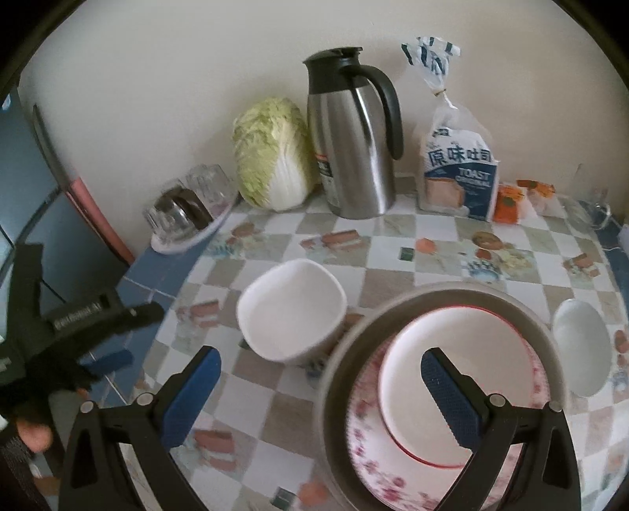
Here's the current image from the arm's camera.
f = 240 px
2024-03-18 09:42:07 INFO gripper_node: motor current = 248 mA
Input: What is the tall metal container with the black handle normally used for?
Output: Keeping drinks hot or cold
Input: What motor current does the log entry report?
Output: The log entry reports a motor current of 248 mA.
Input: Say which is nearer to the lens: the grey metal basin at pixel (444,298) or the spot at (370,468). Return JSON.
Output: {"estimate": "spot at (370,468)"}
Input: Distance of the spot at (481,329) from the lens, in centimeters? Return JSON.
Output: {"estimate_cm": 15.1}
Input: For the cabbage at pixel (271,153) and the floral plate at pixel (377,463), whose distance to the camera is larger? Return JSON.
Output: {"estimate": "cabbage"}
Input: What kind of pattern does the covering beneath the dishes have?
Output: A checked pattern with printed pictures
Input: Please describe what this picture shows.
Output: The picture shows a table with a checked covering that holds a cabbage, a steel jug, a bag of sliced bread, glasses, a white bowl and a metal basin containing dishes, with black and blue gripper jaws in the foreground.
